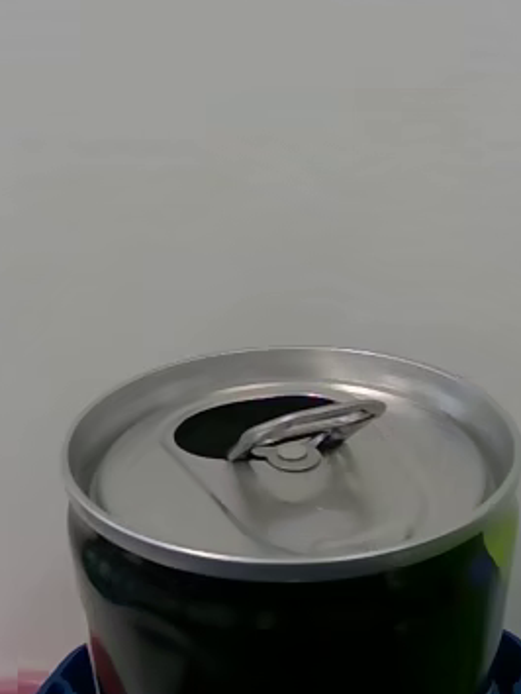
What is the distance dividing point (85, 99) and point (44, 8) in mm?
21

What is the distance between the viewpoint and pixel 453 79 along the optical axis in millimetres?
155

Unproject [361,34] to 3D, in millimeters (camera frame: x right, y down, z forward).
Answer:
(21, -63, 158)

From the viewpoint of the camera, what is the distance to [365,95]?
16.3 cm

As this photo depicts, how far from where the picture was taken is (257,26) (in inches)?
6.50

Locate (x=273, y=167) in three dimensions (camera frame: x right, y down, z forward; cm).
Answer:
(0.3, -4.0, 17.6)

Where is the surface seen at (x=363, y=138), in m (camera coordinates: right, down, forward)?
(0.022, -0.044, 0.166)

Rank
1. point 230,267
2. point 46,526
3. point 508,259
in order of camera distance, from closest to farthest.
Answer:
1. point 508,259
2. point 230,267
3. point 46,526

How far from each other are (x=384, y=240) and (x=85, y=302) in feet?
0.278

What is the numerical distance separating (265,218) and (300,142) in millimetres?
20

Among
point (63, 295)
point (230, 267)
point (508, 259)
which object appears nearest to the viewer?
point (508, 259)

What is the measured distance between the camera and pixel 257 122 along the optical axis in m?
0.173

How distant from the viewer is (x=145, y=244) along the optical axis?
196 mm

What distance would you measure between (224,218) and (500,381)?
2.95 inches

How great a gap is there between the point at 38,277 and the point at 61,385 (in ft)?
0.107

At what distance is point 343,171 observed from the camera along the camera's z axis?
17.1 centimetres

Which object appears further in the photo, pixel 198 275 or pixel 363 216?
pixel 198 275

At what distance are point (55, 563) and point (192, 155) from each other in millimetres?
151

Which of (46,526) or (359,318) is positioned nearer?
(359,318)

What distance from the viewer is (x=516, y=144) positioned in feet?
0.509

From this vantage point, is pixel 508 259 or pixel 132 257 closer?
pixel 508 259

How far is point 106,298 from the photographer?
20.7cm

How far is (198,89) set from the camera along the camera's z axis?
17.5cm
